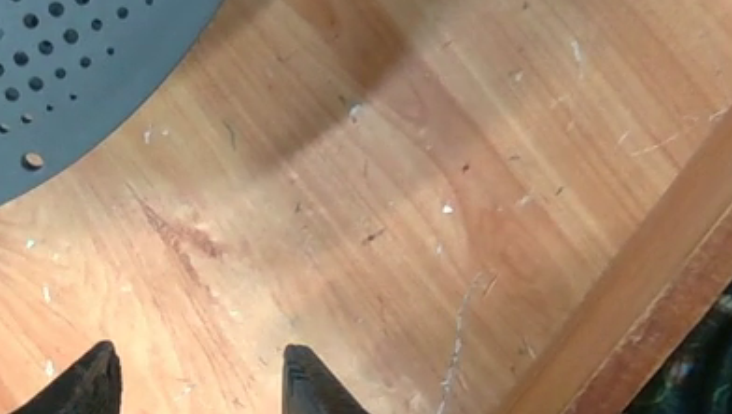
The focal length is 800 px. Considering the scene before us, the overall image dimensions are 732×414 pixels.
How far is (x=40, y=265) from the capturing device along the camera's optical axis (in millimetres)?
203

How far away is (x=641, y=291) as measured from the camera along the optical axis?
0.452ft

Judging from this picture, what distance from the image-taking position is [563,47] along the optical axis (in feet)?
0.562

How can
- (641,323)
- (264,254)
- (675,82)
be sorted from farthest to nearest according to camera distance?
1. (264,254)
2. (675,82)
3. (641,323)

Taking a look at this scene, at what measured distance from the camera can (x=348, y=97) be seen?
7.12 inches

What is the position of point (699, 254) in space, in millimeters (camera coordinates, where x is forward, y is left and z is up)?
(125, -48, -7)

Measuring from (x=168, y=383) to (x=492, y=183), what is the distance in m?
0.094

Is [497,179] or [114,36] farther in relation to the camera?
[497,179]

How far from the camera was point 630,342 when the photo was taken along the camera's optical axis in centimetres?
12.9

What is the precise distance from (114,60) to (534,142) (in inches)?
3.45

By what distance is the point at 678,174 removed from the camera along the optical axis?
0.168m

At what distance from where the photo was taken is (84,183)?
197mm

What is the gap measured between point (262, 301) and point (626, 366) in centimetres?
9.0

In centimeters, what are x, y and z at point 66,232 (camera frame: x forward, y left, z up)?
(20.0, 7.8, -0.6)

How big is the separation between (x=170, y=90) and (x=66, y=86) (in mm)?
53

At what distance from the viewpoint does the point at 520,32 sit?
0.172 meters

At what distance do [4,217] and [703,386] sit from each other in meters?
0.166

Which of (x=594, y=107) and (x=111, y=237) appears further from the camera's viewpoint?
(x=111, y=237)

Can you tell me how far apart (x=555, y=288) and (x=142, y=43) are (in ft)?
0.327

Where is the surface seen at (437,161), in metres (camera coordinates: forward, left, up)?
(0.179, -0.015, 0.010)

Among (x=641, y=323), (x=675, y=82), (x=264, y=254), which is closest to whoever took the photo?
(x=641, y=323)

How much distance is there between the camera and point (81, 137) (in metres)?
0.144

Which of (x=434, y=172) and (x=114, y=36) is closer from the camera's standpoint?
(x=114, y=36)
